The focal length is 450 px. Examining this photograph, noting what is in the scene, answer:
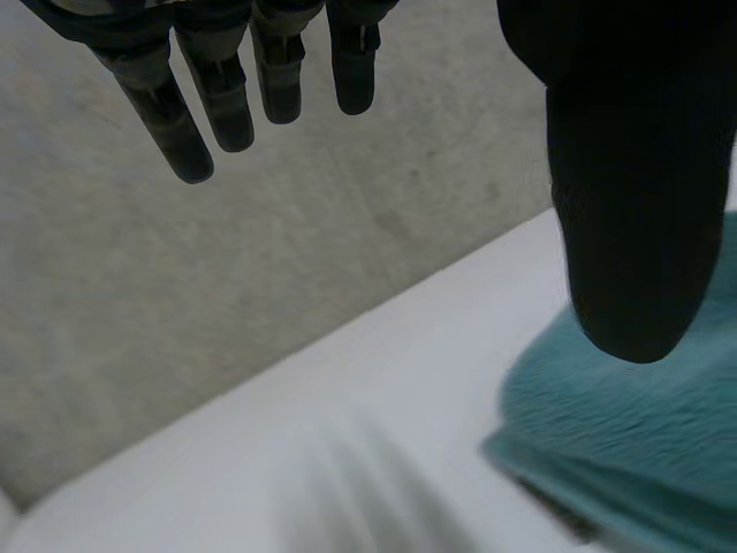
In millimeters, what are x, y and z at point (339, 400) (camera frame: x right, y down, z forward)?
(-32, 128, 481)

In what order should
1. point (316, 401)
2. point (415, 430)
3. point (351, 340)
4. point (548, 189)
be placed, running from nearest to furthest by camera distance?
point (415, 430) < point (316, 401) < point (351, 340) < point (548, 189)

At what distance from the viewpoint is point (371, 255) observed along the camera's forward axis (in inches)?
26.40

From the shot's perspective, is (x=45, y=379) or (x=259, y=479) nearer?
(x=259, y=479)

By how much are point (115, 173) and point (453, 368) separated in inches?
18.29

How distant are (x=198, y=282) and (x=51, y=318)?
176 mm

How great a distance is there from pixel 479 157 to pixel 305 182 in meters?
0.280

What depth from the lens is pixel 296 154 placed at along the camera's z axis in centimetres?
62.1

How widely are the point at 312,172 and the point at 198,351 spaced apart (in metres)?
0.291

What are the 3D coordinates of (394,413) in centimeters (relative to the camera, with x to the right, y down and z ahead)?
(2.3, 12.5, 42.4)

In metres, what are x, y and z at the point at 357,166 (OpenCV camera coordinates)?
(-0.017, -0.163, 0.649)

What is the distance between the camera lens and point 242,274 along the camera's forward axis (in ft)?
2.016

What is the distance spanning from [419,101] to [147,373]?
53.8cm

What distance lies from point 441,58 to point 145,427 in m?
0.669

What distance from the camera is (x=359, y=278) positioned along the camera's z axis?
0.668 meters

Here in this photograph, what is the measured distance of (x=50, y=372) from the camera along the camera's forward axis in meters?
0.555

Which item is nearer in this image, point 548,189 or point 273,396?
point 273,396

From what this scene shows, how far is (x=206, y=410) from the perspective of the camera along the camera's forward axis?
1.947 feet

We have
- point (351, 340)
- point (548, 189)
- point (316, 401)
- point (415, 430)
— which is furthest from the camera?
point (548, 189)

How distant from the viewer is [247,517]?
364 millimetres

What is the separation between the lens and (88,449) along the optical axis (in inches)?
22.72

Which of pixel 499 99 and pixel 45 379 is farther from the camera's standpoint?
pixel 499 99

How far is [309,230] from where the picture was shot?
0.637m
